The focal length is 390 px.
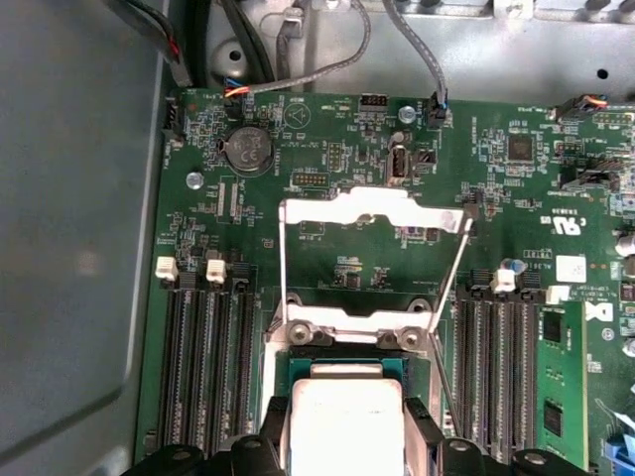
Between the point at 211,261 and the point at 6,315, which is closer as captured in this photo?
the point at 6,315

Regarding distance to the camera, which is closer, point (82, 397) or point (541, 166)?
point (82, 397)

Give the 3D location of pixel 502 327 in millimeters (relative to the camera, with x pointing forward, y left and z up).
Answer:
(164, -78, -36)

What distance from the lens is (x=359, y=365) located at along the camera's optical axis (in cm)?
15.5

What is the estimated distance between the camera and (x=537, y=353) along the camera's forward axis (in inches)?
6.40

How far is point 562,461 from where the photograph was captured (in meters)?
0.095

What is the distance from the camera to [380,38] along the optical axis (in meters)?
0.199

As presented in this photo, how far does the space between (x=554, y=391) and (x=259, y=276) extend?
0.126 m

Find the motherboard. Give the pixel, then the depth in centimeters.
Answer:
(327, 138), 17.9 centimeters

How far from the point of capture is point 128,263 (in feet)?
0.523

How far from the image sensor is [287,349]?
6.54 inches

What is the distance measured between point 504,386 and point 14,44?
7.85 inches

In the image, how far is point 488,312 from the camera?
0.542 ft

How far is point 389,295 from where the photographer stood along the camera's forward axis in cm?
17.1

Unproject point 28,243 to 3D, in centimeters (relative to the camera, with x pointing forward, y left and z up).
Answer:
(10.4, 7.7, 0.0)

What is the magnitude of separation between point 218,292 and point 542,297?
13.1cm

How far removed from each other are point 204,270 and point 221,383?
0.048m

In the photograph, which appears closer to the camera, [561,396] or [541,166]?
[561,396]
